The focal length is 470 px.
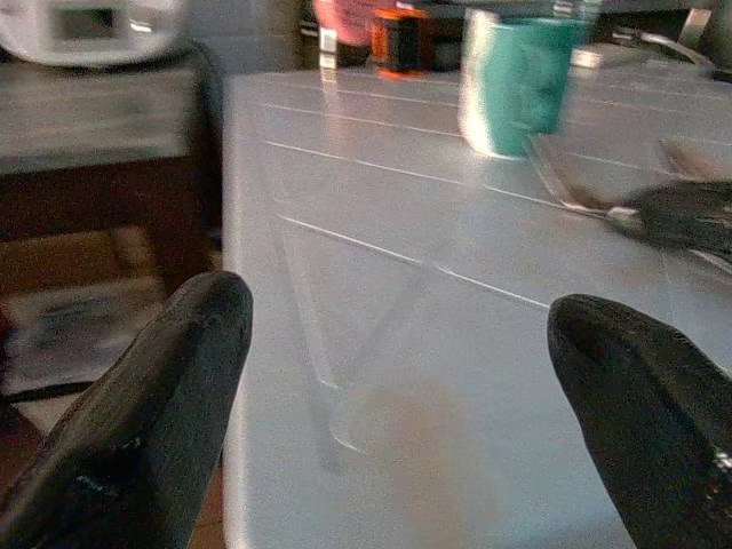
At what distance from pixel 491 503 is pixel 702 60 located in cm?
88.3

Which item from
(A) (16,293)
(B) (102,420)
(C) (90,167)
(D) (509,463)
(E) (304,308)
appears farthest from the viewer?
(A) (16,293)

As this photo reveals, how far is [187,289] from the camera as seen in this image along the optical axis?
89 mm

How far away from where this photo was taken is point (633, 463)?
0.238 feet

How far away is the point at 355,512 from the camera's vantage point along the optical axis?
124 millimetres

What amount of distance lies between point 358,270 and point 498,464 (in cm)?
11.7

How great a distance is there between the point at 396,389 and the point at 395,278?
71 mm

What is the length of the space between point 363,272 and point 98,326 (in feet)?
2.819

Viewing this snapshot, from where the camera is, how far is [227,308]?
0.283ft

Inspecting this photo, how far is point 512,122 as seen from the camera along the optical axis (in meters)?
0.337

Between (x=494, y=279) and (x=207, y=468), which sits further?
(x=494, y=279)

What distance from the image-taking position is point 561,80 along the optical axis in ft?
1.064

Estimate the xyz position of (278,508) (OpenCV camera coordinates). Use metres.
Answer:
(-0.025, 0.065, 0.126)

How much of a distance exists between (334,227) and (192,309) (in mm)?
191

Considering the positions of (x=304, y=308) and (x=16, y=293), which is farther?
(x=16, y=293)

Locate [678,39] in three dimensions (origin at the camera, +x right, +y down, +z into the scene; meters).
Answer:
(0.580, -0.439, 0.872)

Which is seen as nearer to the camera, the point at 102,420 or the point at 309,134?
the point at 102,420

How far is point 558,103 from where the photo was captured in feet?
1.098

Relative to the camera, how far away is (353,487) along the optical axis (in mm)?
130

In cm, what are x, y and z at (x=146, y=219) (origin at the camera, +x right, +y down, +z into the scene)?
(-23.5, -5.5, 48.3)

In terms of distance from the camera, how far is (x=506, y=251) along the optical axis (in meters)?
0.239

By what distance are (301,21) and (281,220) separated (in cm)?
70.0

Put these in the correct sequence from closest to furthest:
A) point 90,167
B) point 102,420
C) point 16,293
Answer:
point 102,420, point 90,167, point 16,293
